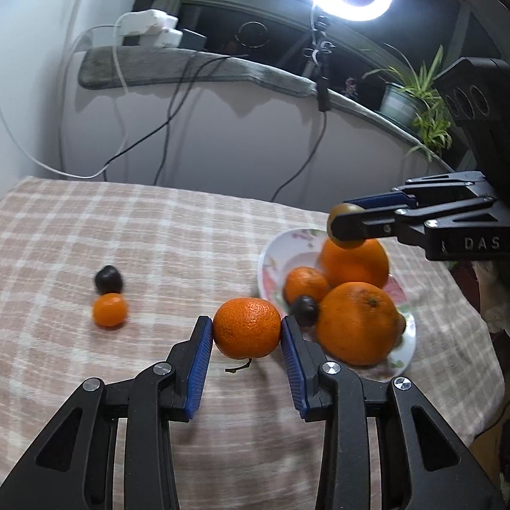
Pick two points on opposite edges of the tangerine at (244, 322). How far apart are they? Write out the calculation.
Actual size ≈ 3.2 cm
Edges: (235, 298), (258, 358)
Apparent size = √((258 − 235)² + (358 − 298)²) = 64 px
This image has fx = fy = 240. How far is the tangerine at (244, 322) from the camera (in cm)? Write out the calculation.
Depth = focal length × actual size / apparent size = 240 × 3.2 / 64 = 12.0 cm
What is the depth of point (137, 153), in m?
0.41
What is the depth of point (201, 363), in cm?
9.1
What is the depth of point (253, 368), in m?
0.17
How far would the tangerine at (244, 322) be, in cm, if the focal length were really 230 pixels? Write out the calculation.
Depth = focal length × actual size / apparent size = 230 × 3.2 / 64 = 11.5 cm
